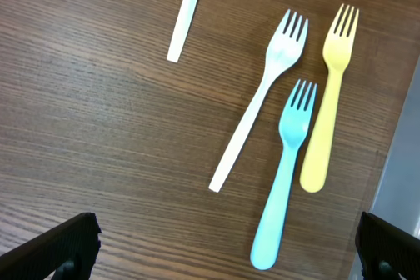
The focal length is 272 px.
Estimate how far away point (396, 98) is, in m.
0.245
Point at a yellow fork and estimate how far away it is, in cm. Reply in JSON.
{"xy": [330, 98], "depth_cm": 23.0}
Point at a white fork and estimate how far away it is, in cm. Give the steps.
Pixel: (261, 98)
Edges: (214, 191), (301, 16)
Size in the image = √((301 - 214)² + (191 - 16)²) = 195 px
Physical size ≈ 16.6 cm
Depth = focal length · physical size / size in the image = 272 · 16.6 / 195 = 23.2 cm
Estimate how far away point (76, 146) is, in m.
0.211
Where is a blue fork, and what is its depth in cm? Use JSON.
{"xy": [286, 176], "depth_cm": 22.6}
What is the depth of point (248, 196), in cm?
22.7
